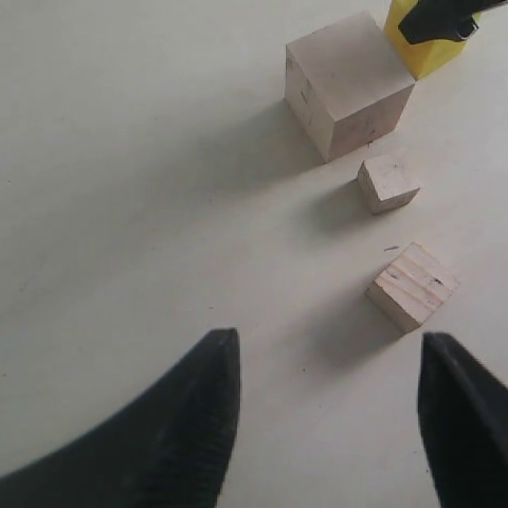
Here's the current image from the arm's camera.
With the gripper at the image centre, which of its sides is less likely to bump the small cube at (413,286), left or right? left
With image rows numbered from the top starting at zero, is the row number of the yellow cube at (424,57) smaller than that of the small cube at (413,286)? yes
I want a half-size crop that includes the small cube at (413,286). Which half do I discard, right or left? left
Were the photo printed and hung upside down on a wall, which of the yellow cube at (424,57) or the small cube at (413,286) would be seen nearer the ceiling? the small cube
